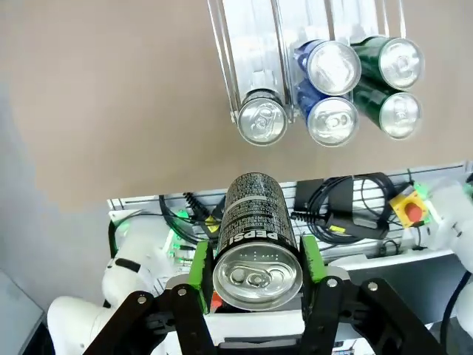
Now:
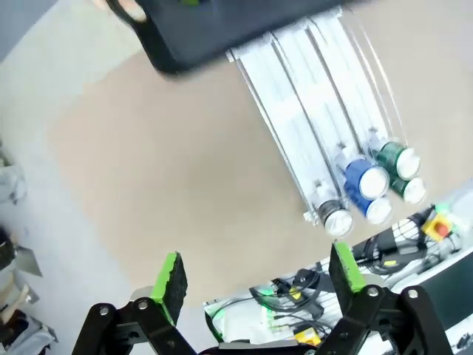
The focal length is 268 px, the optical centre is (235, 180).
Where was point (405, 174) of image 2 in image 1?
[392, 77]
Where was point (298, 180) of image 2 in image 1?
[234, 61]
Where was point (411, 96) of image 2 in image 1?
[424, 15]
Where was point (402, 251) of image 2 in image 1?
[357, 220]
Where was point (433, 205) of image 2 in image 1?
[412, 181]
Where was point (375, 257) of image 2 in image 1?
[322, 215]
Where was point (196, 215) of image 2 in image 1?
[99, 80]
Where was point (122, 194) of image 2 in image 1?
[35, 45]
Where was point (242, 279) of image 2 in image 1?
[138, 181]
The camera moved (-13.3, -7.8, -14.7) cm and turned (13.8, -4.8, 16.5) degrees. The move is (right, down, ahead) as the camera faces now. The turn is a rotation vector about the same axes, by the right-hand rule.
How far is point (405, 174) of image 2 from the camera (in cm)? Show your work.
In image 1: (392, 77)
Lens distortion: too large to triangulate
Depth by eye ≈ 37.2 cm
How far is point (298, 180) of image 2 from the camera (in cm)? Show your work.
In image 1: (234, 61)
Lens distortion: too large to triangulate
Depth by eye ≈ 53.2 cm
